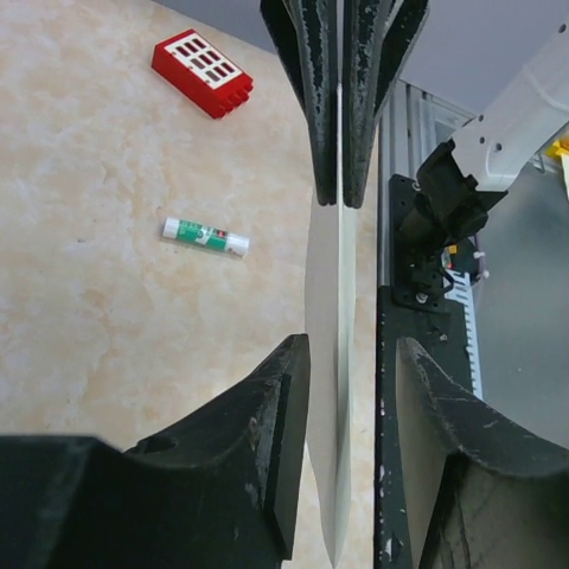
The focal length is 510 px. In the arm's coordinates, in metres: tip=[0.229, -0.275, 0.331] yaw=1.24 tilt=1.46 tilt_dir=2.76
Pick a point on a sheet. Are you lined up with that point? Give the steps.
Sheet: pixel (331, 219)
Where the gripper would land, going straight down: (186, 514)
Offset right in the picture ≈ -0.015 m (measured in the arm's xy plane; from this camera angle, the point appears right of the landing spot)
Offset up in the picture ≈ 0.026 m
Picture right, in the arm's axes = (cos(yaw), sin(yaw)) = (cos(1.24), sin(1.24)) = (0.325, 0.946)
Picture up, in the arm's axes = (-sin(yaw), cos(yaw)) = (-0.946, 0.325)
Move = offset right · picture right + offset up · picture up = -0.015 · (0.325, 0.946) + 0.026 · (-0.946, 0.325) = (-0.029, -0.006) m
Goal = tip + move = (0.229, -0.275) + (-0.029, -0.006) = (0.200, -0.281) m
Distance to move = √((-0.029)² + (-0.006)²) = 0.030 m
Lined up (within 0.02 m)? 0.030 ≥ 0.02, so no
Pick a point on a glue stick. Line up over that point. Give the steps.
Glue stick: pixel (181, 230)
Where the gripper would land, going straight down: (186, 514)
Offset right in the picture ≈ -0.050 m
Offset up in the picture ≈ 0.247 m
Picture right, in the arm's axes = (cos(yaw), sin(yaw)) = (cos(1.24), sin(1.24)) = (0.325, 0.946)
Picture up, in the arm's axes = (-sin(yaw), cos(yaw)) = (-0.946, 0.325)
Move = offset right · picture right + offset up · picture up = -0.050 · (0.325, 0.946) + 0.247 · (-0.946, 0.325) = (-0.250, 0.033) m
Goal = tip + move = (0.229, -0.275) + (-0.250, 0.033) = (-0.021, -0.242) m
Distance to move = √((-0.250)² + 0.033²) = 0.252 m
Already lined up (within 0.02 m)? 0.252 ≥ 0.02, so no
